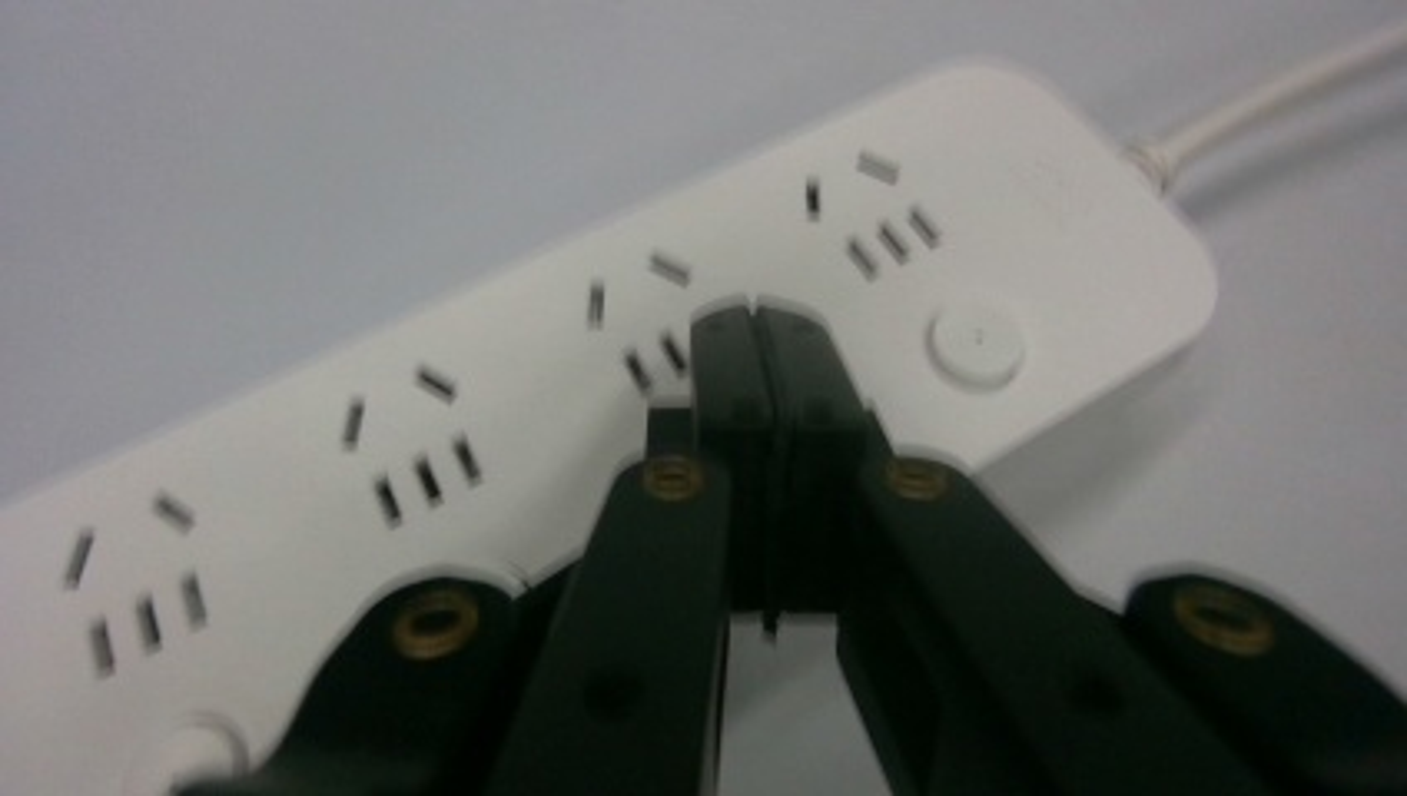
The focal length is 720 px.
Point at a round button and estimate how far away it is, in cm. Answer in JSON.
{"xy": [973, 346], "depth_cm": 11.5}
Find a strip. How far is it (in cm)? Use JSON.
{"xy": [499, 383], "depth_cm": 11.5}
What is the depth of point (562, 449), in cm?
11.0
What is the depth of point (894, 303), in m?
0.119
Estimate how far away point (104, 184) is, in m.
0.175
